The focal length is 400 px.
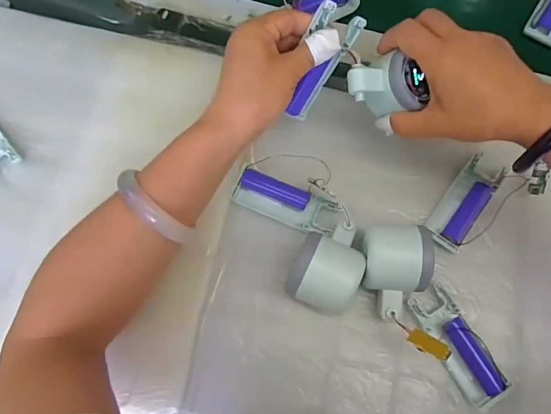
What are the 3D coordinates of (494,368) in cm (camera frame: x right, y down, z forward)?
(18.4, 13.5, 32.9)

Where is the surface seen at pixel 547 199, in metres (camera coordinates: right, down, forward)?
(0.260, -0.008, 0.371)

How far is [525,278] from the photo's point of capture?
14.34 inches

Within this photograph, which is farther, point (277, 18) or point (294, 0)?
point (294, 0)

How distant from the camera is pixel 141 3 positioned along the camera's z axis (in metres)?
0.471

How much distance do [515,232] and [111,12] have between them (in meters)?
0.481

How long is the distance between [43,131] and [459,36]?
387mm

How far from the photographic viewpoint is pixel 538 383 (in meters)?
0.341

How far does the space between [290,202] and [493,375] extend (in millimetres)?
230

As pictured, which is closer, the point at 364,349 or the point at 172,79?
the point at 364,349

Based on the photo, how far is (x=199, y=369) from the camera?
35.5 centimetres

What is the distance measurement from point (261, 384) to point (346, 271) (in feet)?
0.415

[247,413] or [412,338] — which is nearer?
[412,338]

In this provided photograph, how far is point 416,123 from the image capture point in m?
0.316

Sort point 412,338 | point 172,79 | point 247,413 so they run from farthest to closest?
point 172,79 > point 247,413 > point 412,338

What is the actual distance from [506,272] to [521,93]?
0.577 feet

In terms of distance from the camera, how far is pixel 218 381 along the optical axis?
353mm

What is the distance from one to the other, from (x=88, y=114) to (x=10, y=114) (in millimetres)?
82

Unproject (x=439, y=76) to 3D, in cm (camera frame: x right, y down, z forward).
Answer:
(12.3, -9.8, 29.6)

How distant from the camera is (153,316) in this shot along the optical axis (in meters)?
0.362

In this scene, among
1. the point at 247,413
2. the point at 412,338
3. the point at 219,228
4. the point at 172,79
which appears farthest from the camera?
the point at 172,79

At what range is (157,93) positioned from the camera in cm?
42.3

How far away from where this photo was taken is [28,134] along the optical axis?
0.414 metres
